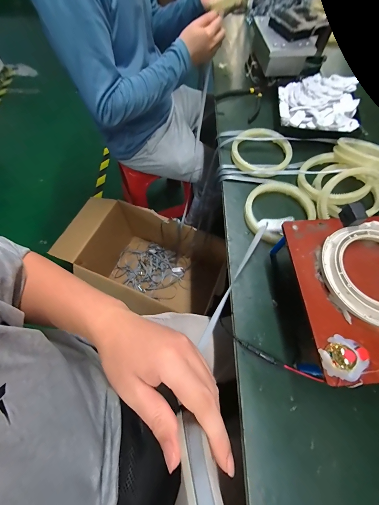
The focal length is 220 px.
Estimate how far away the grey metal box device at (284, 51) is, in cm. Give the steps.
Edges: (251, 47), (316, 47)
Physical size ≈ 16.4 cm
Apparent size = 316 - 251 = 65 px
Depth = focal length * physical size / apparent size = 220 * 16.4 / 65 = 55.5 cm
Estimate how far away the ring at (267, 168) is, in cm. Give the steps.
Edges: (230, 152), (292, 152)
Physical size ≈ 13.2 cm
Apparent size = 292 - 230 = 62 px
Depth = focal length * physical size / apparent size = 220 * 13.2 / 62 = 46.8 cm
